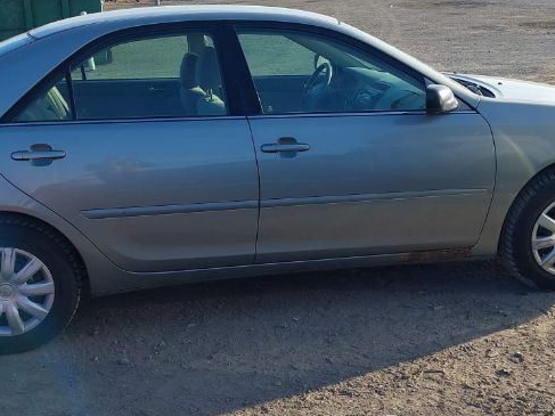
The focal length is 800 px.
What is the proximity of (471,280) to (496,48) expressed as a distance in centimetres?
1585

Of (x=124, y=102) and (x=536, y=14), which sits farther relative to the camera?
(x=536, y=14)

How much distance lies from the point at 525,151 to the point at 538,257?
0.61m

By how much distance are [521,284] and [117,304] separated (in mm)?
2393

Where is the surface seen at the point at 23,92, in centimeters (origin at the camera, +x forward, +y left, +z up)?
(395, 129, 58)

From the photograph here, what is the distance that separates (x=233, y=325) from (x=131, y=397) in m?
0.85

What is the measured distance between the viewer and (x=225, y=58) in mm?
4302

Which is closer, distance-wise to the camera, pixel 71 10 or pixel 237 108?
pixel 237 108

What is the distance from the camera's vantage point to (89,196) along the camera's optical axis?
394 centimetres

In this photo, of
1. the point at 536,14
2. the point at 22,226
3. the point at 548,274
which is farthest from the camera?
the point at 536,14

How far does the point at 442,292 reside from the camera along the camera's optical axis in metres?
4.80

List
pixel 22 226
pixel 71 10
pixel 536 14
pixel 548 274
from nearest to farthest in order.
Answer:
pixel 22 226, pixel 548 274, pixel 71 10, pixel 536 14

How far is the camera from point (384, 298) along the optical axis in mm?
4722

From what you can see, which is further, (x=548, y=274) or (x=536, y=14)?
(x=536, y=14)

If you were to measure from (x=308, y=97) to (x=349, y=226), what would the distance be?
74cm

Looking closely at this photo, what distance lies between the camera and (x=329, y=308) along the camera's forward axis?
458 centimetres

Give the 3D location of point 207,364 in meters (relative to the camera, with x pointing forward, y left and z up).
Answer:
(4.00, 0.35, -0.78)

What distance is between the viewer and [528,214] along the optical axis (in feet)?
14.9

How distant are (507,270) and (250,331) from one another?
1578 mm

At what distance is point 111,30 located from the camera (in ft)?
13.8

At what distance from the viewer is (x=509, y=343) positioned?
163 inches

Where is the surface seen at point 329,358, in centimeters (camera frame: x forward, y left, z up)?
(403, -26, -75)

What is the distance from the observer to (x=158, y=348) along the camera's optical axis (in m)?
4.17
